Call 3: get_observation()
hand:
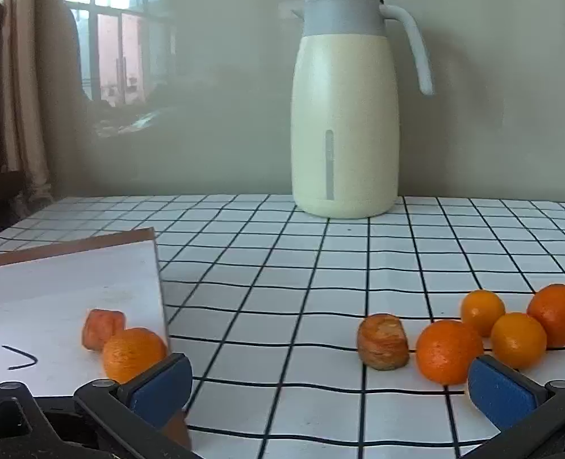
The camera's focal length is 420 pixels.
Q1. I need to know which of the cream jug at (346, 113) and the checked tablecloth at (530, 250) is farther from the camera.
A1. the cream jug

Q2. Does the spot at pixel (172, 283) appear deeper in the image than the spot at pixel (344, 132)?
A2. no

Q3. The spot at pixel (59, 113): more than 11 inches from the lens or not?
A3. yes

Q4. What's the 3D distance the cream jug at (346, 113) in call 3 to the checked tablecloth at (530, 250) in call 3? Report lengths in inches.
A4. 10 inches

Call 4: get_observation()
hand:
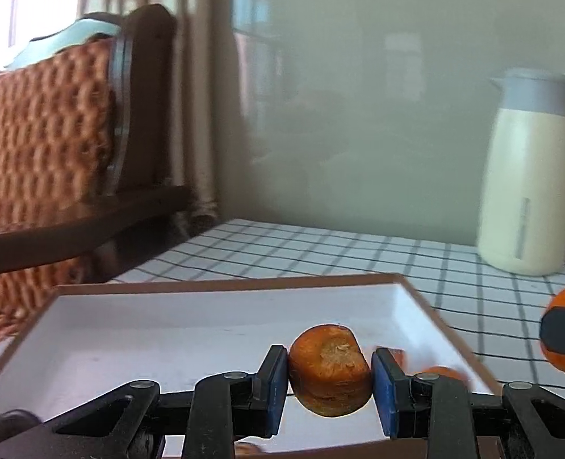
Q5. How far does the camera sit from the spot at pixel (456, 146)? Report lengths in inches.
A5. 24 inches

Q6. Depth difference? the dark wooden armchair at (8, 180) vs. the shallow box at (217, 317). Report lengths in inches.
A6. 15 inches

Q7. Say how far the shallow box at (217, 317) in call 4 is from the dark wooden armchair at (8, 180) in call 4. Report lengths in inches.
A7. 26 inches

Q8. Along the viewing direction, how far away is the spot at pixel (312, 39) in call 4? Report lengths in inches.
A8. 27 inches

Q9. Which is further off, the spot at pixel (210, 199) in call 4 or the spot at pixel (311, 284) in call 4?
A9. the spot at pixel (210, 199) in call 4

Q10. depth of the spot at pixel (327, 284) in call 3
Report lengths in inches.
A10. 14 inches

